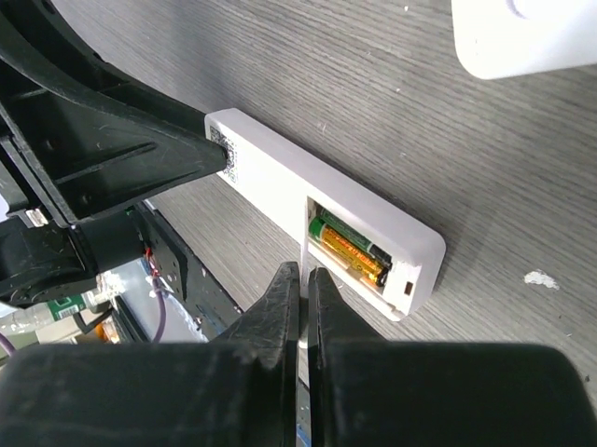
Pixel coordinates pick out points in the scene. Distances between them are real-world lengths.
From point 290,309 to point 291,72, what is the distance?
0.411 feet

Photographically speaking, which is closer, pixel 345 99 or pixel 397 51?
pixel 397 51

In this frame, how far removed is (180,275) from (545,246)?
1.160 feet

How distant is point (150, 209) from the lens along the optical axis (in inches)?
17.47

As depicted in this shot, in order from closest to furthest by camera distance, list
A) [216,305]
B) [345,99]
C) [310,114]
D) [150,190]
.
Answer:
[345,99] < [310,114] < [150,190] < [216,305]

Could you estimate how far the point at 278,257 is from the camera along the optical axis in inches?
10.08

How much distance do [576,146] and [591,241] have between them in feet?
0.09

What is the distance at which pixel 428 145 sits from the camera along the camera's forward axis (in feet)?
0.46

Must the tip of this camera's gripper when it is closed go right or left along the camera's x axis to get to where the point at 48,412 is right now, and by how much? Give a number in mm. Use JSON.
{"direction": "left", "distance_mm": 22}

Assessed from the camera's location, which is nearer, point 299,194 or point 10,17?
point 299,194

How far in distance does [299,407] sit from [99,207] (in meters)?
0.17

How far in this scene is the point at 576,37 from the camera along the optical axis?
0.08 meters

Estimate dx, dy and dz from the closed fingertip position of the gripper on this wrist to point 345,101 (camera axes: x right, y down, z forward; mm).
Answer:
(16, -67, 14)

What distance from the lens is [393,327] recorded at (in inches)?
7.53

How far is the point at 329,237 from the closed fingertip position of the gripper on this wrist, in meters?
0.03

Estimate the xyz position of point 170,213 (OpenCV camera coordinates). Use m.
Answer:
(-0.125, -0.010, 0.398)

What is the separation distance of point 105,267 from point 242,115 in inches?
11.64

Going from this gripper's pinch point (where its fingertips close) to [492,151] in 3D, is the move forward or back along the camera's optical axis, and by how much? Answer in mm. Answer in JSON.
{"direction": "back", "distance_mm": 27}

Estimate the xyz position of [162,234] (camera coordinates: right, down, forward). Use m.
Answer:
(-0.139, 0.011, 0.419)

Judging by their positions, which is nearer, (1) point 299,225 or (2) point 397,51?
(2) point 397,51

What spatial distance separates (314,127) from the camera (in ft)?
0.61

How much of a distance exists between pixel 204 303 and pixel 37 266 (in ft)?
0.50

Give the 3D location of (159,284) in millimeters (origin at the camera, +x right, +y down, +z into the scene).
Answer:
(-179, 79, 525)

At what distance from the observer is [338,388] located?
0.03 meters

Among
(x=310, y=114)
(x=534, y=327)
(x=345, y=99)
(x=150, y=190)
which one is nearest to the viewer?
(x=534, y=327)

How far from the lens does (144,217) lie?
1.440ft

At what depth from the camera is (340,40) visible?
0.506 feet
